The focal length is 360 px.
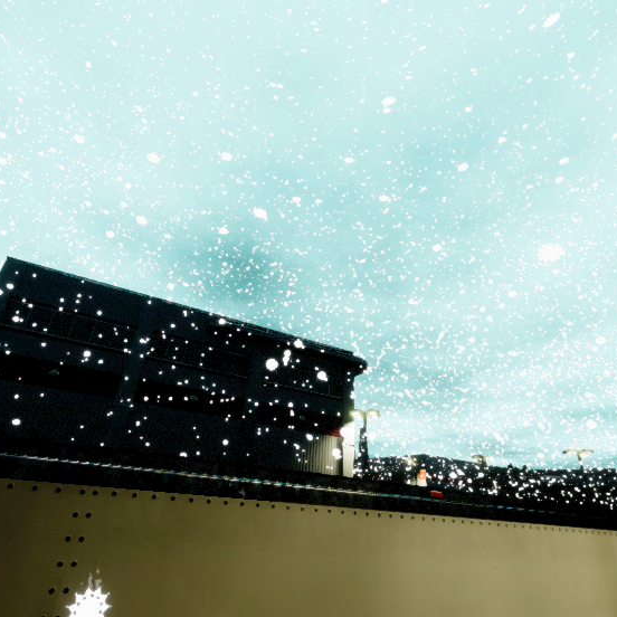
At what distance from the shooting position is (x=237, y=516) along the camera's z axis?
2.43 meters

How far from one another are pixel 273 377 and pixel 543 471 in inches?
2245

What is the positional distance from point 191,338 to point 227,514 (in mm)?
23237

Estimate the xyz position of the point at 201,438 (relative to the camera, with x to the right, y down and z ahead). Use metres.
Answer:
(-6.81, 8.33, 22.14)

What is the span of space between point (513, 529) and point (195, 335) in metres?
23.2

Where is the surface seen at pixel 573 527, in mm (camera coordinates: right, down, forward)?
(2898, 2419, 4035)

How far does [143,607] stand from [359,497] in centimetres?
166

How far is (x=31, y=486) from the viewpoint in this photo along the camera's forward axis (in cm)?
196

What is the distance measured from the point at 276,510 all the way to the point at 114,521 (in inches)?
42.3

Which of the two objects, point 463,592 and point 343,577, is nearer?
point 343,577

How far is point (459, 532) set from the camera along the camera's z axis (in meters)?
3.29

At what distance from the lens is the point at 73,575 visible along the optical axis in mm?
1907

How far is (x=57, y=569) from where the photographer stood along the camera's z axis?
6.18ft

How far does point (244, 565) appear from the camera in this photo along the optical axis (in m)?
2.34

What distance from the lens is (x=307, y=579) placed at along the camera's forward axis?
2497mm

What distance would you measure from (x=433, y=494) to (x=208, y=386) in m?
22.1

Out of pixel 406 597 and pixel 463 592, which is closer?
pixel 406 597

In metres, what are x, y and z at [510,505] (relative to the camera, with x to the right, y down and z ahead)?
(2.07, 2.06, 3.77)

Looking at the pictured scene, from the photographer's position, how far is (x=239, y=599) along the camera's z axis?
2.25 meters

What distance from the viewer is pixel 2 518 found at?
1.85 meters

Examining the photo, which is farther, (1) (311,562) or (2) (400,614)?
(2) (400,614)

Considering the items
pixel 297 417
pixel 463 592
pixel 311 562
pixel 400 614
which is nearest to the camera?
pixel 311 562

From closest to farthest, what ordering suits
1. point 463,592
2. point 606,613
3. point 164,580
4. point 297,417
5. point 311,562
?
point 164,580 < point 311,562 < point 463,592 < point 606,613 < point 297,417
